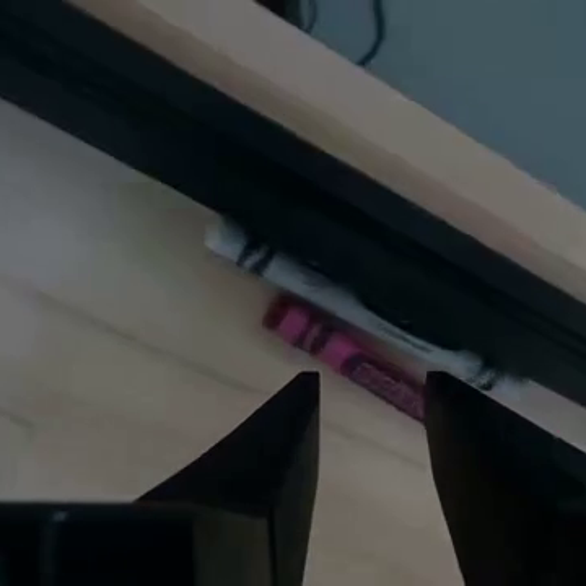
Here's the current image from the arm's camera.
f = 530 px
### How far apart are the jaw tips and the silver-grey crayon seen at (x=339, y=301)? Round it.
That's about 2 centimetres.

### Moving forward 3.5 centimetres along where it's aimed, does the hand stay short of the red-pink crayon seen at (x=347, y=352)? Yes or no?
no

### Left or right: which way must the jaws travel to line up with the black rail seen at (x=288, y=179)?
My answer: left.

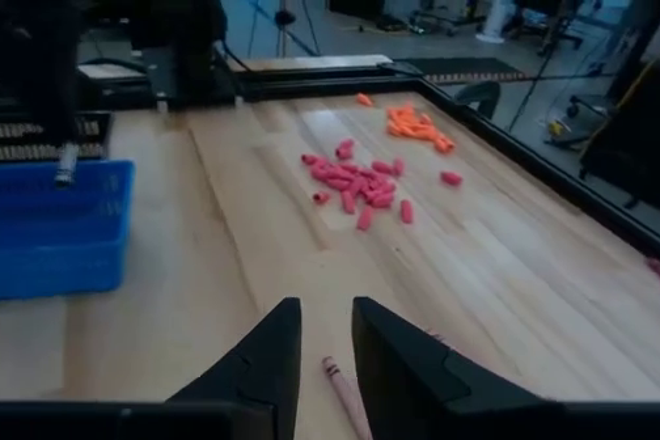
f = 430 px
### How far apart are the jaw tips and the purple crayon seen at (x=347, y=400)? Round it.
That's about 19 centimetres.

